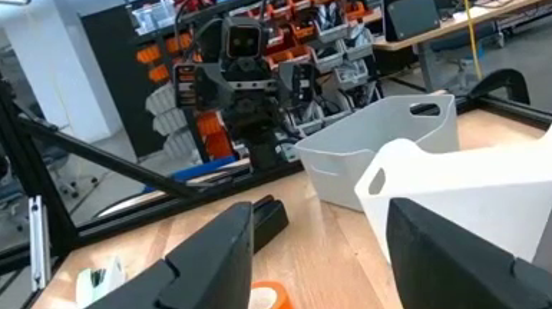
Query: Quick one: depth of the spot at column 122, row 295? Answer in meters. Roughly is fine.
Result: ~0.06 m.
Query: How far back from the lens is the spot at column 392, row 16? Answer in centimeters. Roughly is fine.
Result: ~223 cm.
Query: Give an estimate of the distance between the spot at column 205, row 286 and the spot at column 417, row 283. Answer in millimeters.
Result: ~44 mm.
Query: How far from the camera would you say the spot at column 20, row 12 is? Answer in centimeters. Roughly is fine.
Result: ~480 cm.
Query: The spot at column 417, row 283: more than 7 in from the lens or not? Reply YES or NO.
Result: NO.
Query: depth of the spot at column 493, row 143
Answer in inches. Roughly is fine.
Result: ~24 in.
